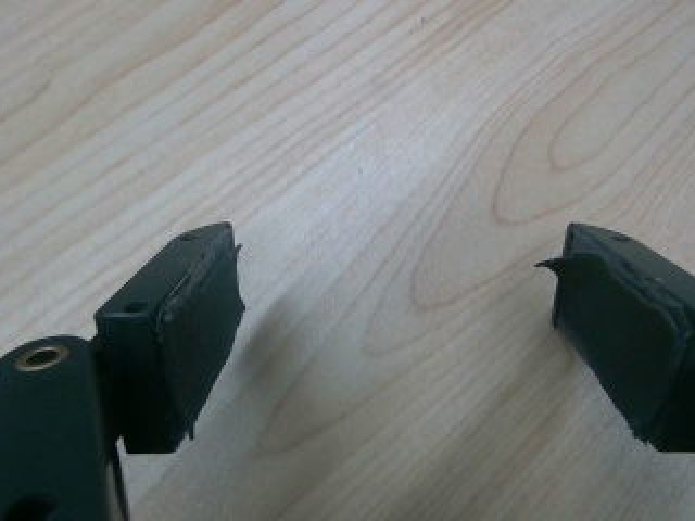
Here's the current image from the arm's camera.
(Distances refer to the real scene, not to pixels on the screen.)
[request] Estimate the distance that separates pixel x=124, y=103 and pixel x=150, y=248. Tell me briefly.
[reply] 5.0 cm
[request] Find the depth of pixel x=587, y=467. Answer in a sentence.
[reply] It's 9.4 cm away.
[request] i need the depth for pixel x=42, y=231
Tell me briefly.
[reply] Close to 12.7 cm.
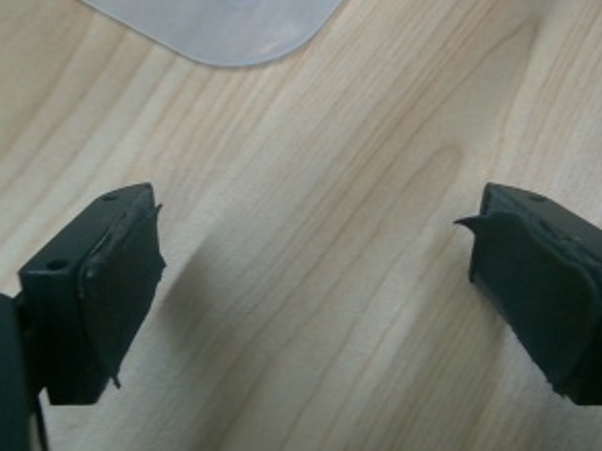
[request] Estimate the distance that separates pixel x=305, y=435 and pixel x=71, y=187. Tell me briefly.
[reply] 8.7 cm
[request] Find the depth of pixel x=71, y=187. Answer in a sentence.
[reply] It's 11.9 cm away.
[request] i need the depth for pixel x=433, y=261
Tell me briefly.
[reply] Close to 10.8 cm.
